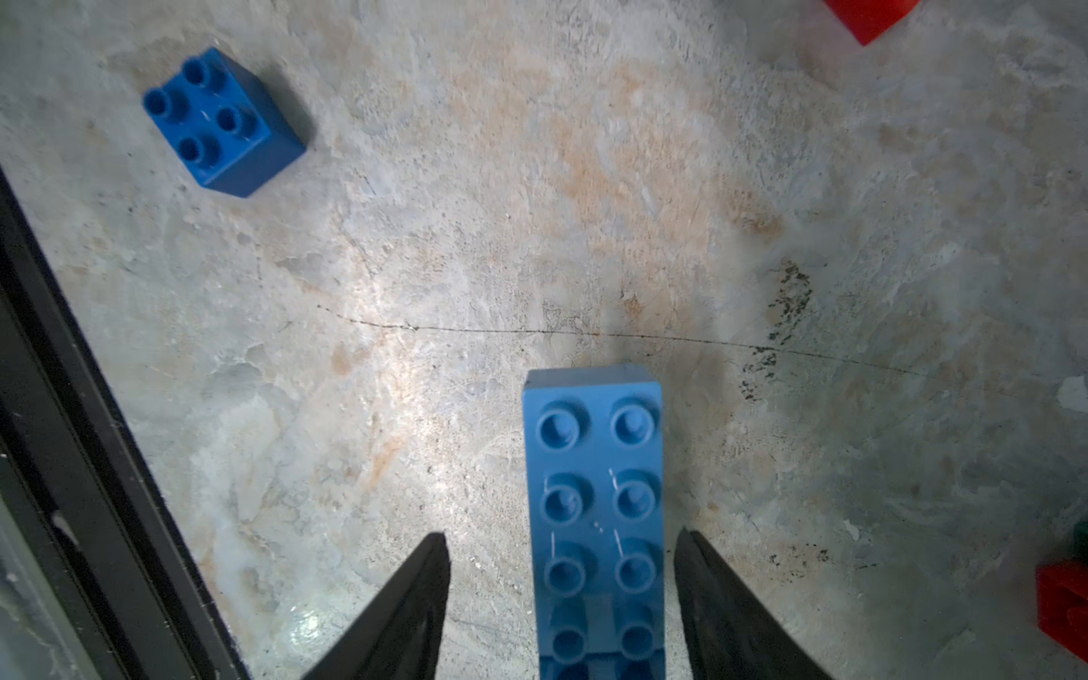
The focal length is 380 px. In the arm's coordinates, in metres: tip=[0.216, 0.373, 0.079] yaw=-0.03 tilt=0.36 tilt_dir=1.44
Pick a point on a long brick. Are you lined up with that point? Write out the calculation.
Long brick: pixel (594, 490)
Spot straight below the gripper: (553, 554)
Offset right in the picture ≈ 0.008 m
Offset up in the picture ≈ 0.019 m
Picture right, in the arm's axes = (cos(yaw), sin(yaw)) = (cos(-0.03), sin(-0.03)) = (1.000, -0.030)
Picture up, in the arm's axes = (-sin(yaw), cos(yaw)) = (0.030, 1.000)
Move = offset right × picture right + offset up × picture up = 0.008 × (1.000, -0.030) + 0.019 × (0.030, 1.000) = (0.009, 0.019) m
Goal = tip + move = (0.216, 0.373) + (0.009, 0.019) = (0.225, 0.392) m
Distance to move = √(0.009² + 0.019²) = 0.021 m
Lined up (within 0.02 m)? 0.021 ≥ 0.02, so no
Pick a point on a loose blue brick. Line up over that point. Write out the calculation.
Loose blue brick: pixel (220, 122)
Spot straight below the gripper: (553, 554)
Offset right in the picture ≈ -0.110 m
Offset up in the picture ≈ 0.112 m
Picture right, in the arm's axes = (cos(yaw), sin(yaw)) = (cos(-0.03), sin(-0.03)) = (1.000, -0.030)
Picture up, in the arm's axes = (-sin(yaw), cos(yaw)) = (0.030, 1.000)
Move = offset right × picture right + offset up × picture up = -0.110 × (1.000, -0.030) + 0.112 × (0.030, 1.000) = (-0.107, 0.115) m
Goal = tip + move = (0.216, 0.373) + (-0.107, 0.115) = (0.109, 0.488) m
Distance to move = √((-0.107)² + 0.115²) = 0.157 m
Lined up to begin with (within 0.02 m)? 0.157 ≥ 0.02, so no
